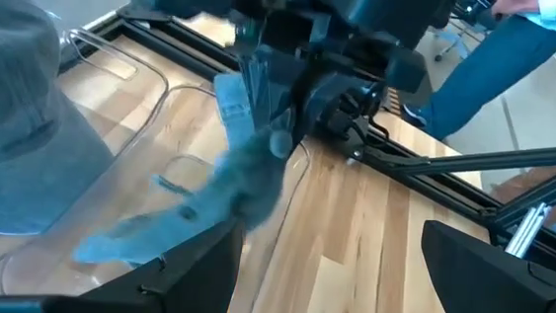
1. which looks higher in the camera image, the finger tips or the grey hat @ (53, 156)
the grey hat @ (53, 156)
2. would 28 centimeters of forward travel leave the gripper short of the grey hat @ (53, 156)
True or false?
false
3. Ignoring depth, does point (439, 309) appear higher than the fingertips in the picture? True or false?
false
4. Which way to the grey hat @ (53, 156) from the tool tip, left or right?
left
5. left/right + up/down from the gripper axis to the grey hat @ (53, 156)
25.2 centimeters to the left and 2.4 centimeters down
